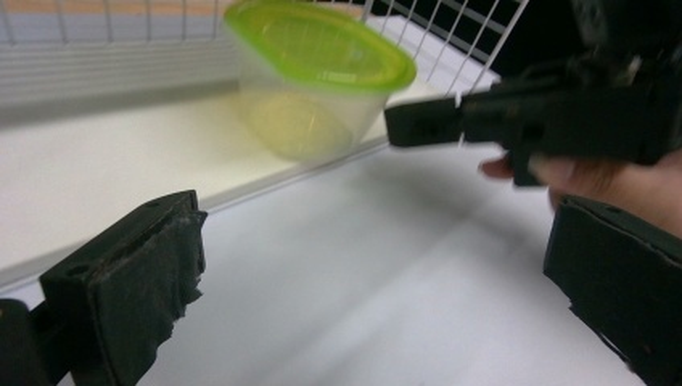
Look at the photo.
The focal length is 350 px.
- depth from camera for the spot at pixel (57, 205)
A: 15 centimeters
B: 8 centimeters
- A
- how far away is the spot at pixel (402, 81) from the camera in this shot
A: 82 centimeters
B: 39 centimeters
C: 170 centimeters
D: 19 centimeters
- D
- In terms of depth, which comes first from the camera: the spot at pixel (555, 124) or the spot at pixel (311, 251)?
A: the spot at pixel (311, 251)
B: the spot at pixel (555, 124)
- B
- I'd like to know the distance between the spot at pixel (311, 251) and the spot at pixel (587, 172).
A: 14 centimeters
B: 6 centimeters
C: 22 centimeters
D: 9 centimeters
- A
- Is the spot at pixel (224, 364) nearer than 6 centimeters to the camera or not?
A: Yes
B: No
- B
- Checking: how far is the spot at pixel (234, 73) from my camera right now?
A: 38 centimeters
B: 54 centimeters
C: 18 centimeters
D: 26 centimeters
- D
